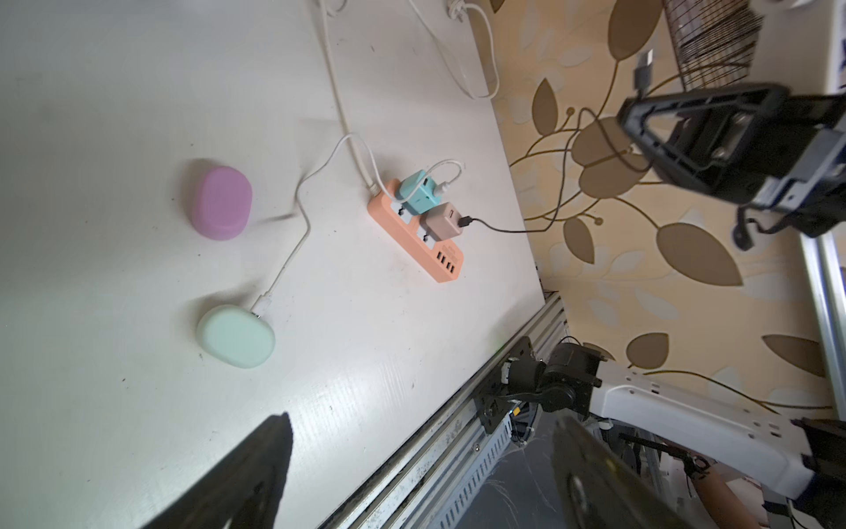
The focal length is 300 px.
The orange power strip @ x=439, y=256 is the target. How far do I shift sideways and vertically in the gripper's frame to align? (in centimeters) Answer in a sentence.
In the gripper's frame, pointing the fingers straight at the orange power strip @ x=439, y=256 calls for a shift of 2.5 centimeters to the right and 9.1 centimeters down.
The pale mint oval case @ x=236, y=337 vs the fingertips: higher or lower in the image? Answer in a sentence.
The pale mint oval case @ x=236, y=337 is higher in the image.
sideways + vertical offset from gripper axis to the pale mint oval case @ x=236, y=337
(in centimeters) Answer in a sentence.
It's 15.0 centimeters to the left and 6.9 centimeters down.
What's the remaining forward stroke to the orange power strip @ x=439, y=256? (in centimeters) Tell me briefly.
The orange power strip @ x=439, y=256: 31.3 centimeters.
